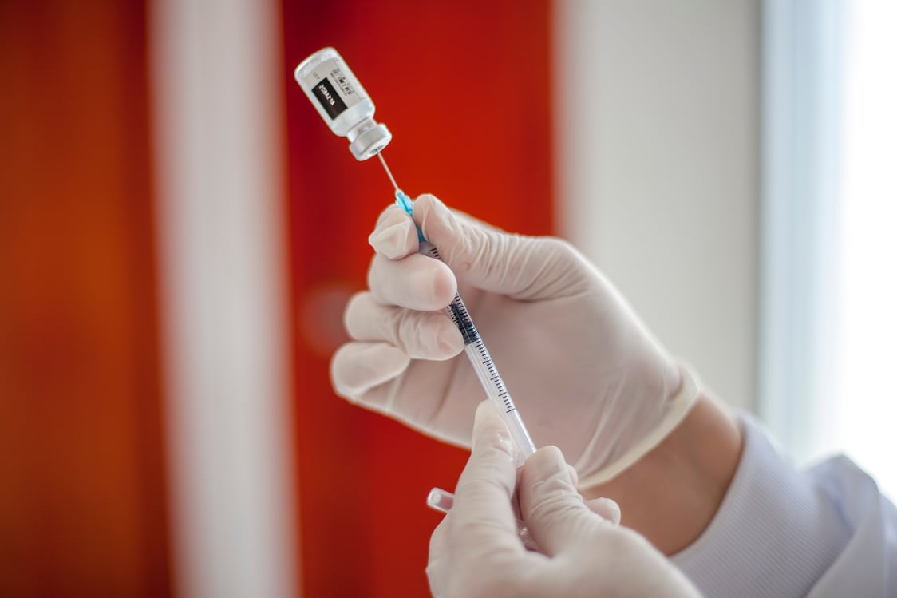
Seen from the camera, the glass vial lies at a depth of 19.2 cm.
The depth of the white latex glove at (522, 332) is 25.0 cm.
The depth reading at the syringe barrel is 21.2 cm.
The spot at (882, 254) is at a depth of 31.2 cm.
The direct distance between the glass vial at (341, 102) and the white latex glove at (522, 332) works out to 10.7 cm.
